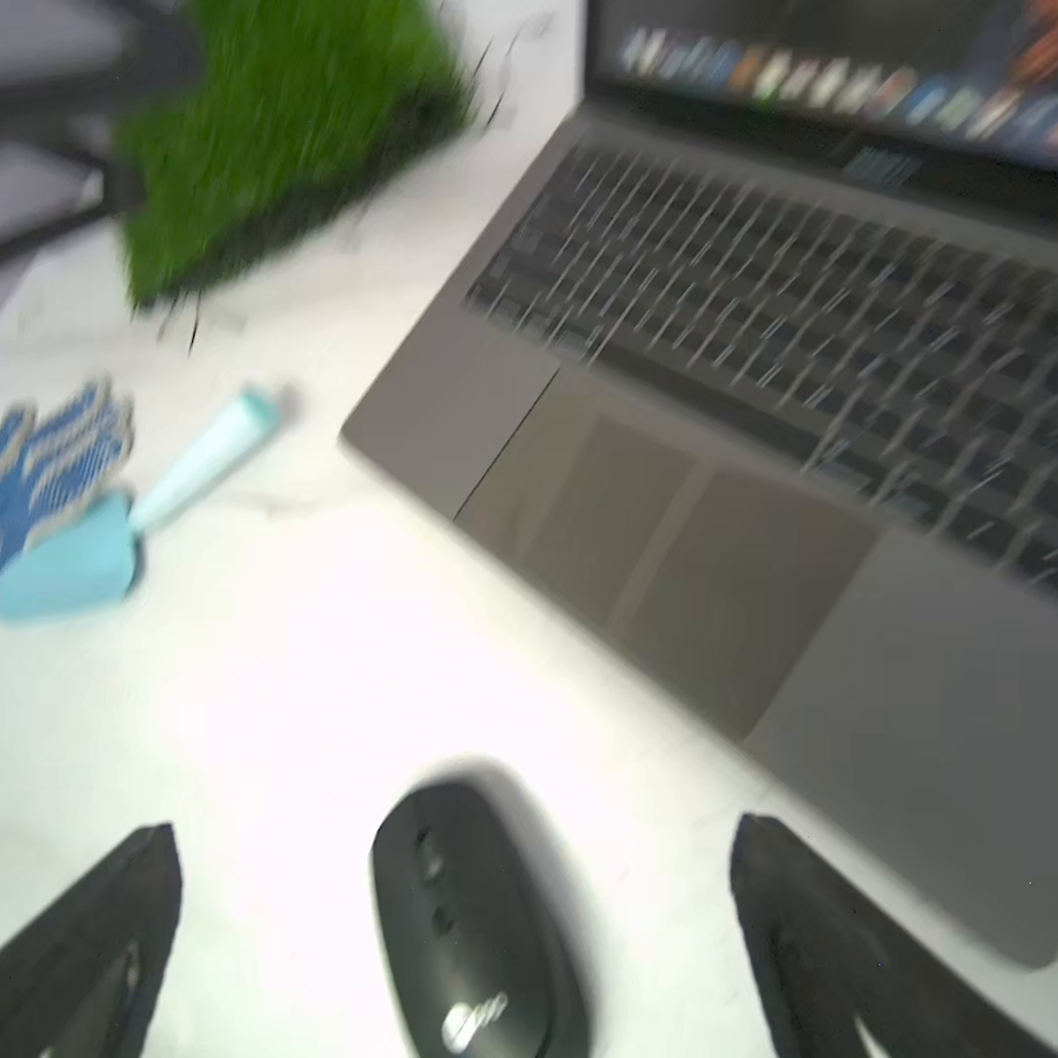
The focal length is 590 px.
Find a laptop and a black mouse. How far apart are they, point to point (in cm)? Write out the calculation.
Laptop: pixel (845, 376), depth ≈ 22.5 cm
Black mouse: pixel (474, 949), depth ≈ 19.6 cm
Offset across the image ≈ 23.1 cm
Depth offset = 22.5 - 19.6 = 2.9 cm
Total distance = sqrt(offset across the image^2 + depth offset^2) = sqrt(23.1^2 + 2.9^2) = 23.3 cm
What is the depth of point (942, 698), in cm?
18.7
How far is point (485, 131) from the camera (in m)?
0.354
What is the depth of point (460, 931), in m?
0.200
